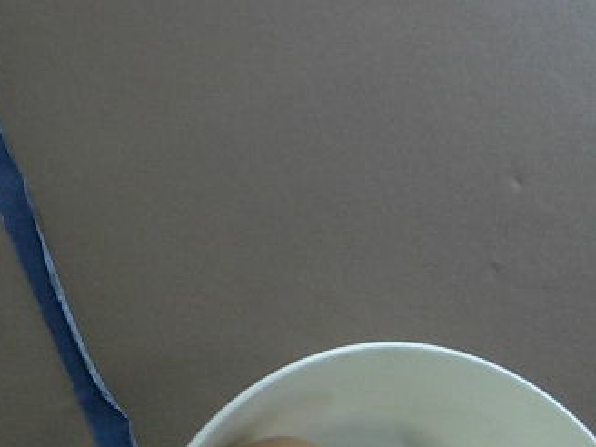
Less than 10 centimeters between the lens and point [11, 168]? No
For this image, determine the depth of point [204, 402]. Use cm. Roughly 23.0 centimeters
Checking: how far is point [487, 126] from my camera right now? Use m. Roughly 0.272 meters
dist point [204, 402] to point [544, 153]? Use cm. Roughly 13.3 centimeters
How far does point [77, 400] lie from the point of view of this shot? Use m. Roughly 0.222 meters
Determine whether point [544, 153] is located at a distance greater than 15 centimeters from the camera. Yes
